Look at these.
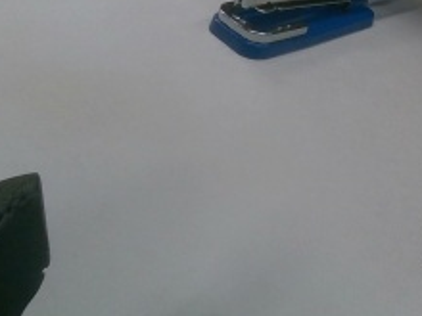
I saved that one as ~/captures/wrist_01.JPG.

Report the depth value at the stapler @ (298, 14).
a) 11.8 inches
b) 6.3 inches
a
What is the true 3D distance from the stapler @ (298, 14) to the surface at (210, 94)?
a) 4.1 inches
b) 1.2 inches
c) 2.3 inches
a
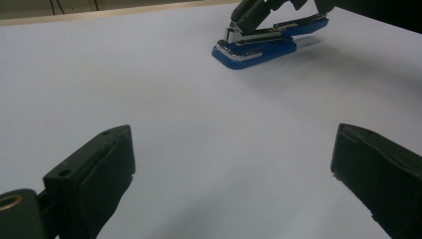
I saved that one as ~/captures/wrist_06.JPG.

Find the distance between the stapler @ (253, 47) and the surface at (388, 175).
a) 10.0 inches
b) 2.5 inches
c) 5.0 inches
a
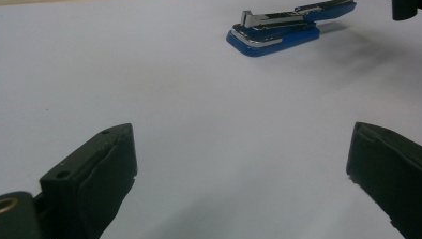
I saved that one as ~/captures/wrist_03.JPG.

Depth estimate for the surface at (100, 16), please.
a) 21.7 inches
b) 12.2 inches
b
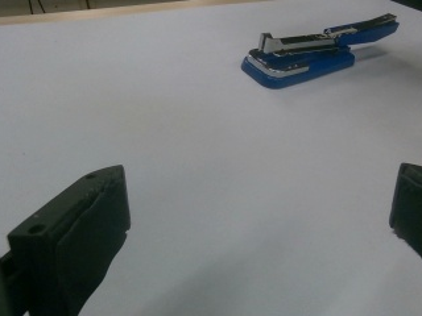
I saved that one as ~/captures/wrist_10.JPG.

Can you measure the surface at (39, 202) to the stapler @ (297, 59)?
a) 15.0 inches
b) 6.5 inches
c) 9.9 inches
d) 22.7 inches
c
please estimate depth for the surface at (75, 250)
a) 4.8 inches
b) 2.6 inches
b
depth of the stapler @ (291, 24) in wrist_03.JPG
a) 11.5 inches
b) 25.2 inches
a
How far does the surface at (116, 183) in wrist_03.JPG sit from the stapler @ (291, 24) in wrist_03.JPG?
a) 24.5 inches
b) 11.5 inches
b
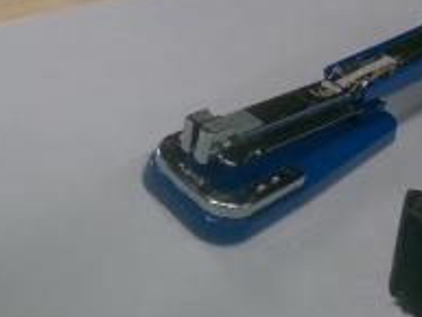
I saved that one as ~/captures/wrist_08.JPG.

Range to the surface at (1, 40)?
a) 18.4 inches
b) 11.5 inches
b
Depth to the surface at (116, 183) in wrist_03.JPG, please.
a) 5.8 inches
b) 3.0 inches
b
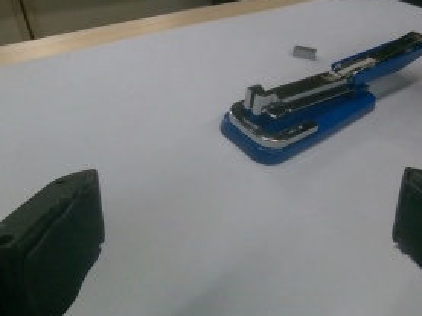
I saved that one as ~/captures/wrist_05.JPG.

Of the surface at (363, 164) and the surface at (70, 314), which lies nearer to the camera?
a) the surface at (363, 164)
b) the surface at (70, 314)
b
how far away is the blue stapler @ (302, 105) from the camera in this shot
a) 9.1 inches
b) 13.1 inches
a
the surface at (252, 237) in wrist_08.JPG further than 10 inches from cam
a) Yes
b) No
b
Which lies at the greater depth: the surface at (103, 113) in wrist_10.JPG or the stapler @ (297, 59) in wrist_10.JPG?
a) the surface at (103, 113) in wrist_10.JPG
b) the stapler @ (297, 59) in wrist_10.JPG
b
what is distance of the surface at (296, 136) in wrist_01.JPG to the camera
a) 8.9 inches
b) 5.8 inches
a
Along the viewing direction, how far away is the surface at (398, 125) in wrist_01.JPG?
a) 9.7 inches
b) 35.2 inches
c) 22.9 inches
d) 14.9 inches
a
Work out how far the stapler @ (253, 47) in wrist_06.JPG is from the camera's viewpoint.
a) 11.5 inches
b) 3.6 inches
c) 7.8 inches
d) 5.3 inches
a
